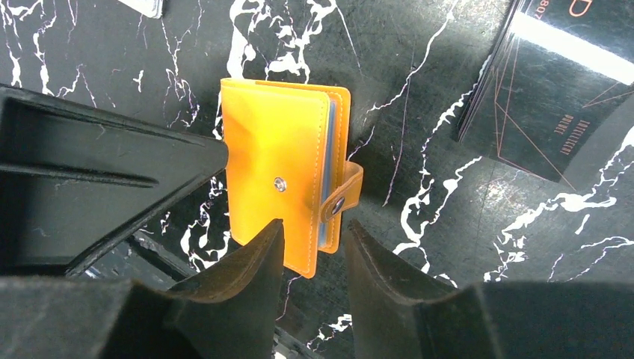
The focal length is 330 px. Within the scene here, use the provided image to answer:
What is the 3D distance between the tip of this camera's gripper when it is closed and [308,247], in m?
0.035

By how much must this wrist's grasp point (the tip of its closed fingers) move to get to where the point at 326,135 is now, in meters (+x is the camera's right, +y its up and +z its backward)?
(0.006, 0.042, -0.009)

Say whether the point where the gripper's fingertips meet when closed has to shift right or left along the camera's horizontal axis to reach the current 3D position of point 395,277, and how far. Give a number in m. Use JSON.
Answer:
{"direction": "right", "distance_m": 0.021}

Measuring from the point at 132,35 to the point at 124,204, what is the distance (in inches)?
5.78

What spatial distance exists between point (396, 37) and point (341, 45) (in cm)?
2.8

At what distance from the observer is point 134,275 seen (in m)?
0.319

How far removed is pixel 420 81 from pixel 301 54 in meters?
0.065

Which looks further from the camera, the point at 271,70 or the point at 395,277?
the point at 271,70

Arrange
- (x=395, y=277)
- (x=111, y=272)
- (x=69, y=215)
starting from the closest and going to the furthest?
1. (x=395, y=277)
2. (x=69, y=215)
3. (x=111, y=272)

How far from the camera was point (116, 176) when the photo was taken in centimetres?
12.2

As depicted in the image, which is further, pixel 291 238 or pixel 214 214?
pixel 214 214

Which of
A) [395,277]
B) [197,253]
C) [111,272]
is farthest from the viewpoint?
[111,272]

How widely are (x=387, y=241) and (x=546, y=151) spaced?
0.097m

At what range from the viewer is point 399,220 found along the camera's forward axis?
192mm

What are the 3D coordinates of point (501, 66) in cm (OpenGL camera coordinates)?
(7.6, 4.8, -13.2)

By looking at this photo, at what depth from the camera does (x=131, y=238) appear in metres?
0.303

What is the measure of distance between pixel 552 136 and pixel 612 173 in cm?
4.1

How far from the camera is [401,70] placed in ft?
0.533

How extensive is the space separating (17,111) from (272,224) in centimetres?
9.3

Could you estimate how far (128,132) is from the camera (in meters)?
0.124

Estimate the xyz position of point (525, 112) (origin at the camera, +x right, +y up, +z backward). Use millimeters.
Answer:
(87, 29, -134)

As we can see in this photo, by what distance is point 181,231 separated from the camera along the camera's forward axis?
0.266 meters

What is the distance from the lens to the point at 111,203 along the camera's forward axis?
0.122 metres

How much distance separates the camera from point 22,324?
0.031 metres

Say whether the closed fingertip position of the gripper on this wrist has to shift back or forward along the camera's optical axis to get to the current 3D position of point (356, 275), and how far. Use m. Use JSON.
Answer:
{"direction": "back", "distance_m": 0.035}

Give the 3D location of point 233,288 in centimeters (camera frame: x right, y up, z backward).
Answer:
(-1.8, -2.3, -7.1)

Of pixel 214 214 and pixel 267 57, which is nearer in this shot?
pixel 267 57
